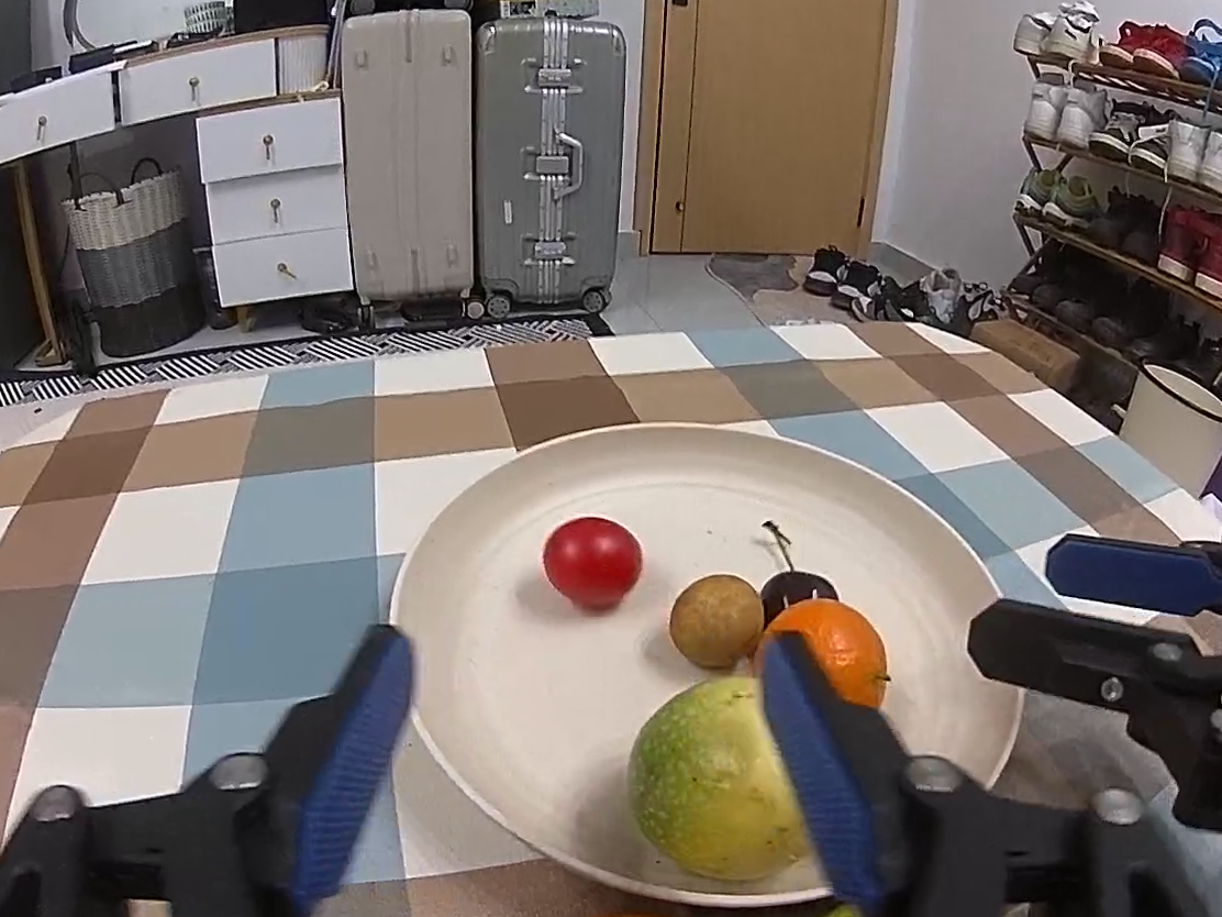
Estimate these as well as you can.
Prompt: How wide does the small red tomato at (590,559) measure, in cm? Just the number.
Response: 3.0

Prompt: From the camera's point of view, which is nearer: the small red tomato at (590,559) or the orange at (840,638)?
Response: orange

